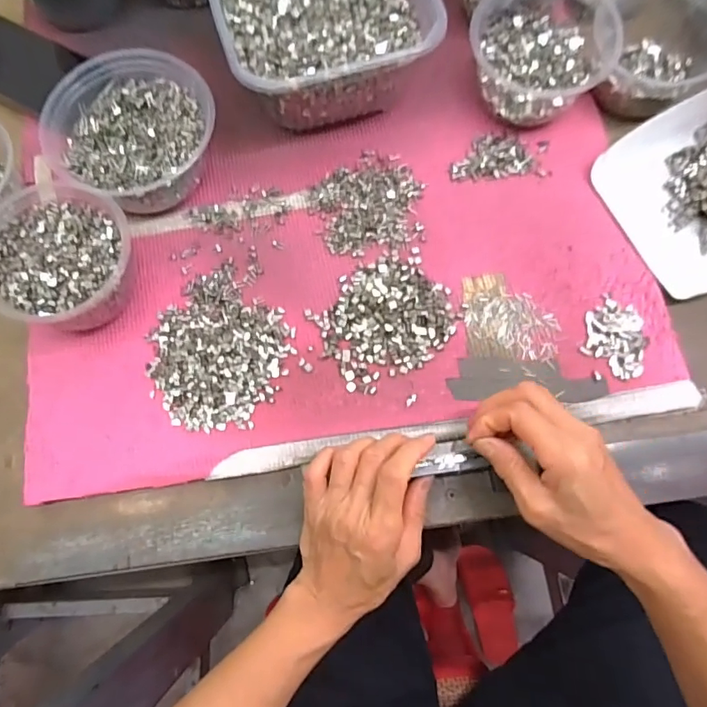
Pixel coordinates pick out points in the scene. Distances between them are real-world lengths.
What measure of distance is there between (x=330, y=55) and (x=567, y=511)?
1.243 feet

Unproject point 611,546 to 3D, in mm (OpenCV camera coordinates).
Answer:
(152, 116, 288)

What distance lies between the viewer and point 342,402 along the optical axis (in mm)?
388

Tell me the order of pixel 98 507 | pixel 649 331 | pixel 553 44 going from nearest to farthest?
pixel 98 507, pixel 649 331, pixel 553 44

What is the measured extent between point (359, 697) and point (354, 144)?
0.557 meters

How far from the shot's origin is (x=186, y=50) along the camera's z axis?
51.8cm

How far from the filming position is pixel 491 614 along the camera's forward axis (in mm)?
937

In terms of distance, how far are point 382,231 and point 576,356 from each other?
19.0 centimetres

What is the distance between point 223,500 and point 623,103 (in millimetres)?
488

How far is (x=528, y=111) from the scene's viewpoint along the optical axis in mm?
459

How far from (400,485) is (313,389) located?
117mm

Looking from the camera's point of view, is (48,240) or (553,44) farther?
(553,44)

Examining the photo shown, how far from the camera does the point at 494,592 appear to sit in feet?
3.094

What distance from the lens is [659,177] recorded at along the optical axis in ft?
1.530

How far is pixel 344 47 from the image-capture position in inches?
16.91

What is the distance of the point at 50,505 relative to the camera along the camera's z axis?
0.355 m

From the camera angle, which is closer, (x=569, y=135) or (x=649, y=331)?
(x=649, y=331)

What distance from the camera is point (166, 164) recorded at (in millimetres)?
405

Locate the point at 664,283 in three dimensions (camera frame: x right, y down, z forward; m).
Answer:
(0.255, -0.054, 0.431)

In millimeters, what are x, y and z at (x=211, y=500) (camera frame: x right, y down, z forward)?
(-112, 116, 366)

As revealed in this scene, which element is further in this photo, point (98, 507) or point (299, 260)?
point (299, 260)

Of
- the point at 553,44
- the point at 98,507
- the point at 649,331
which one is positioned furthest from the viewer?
the point at 553,44

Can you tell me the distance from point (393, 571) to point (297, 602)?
74mm
